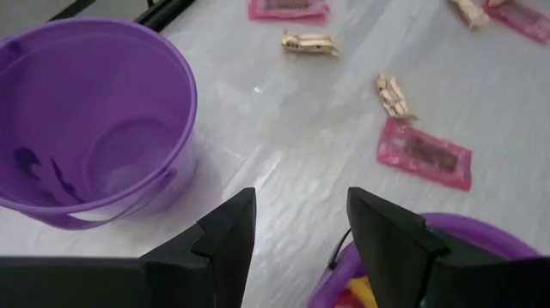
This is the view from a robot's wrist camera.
Need the left-right offset of the small purple bucket at (94, 128) wrt the fingertips.
189 millimetres left
Along the gripper's forward direction, how far do the fingertips have left to the small purple bucket at (94, 128)?
166 millimetres
